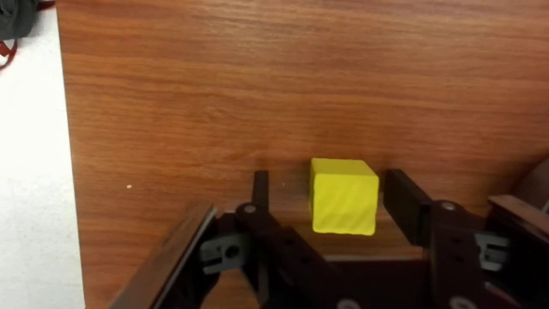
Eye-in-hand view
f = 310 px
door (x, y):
not found
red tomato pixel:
can't see any red tomato
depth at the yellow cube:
15 centimeters
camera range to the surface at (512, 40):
16 centimeters
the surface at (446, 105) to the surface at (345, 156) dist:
6 centimeters
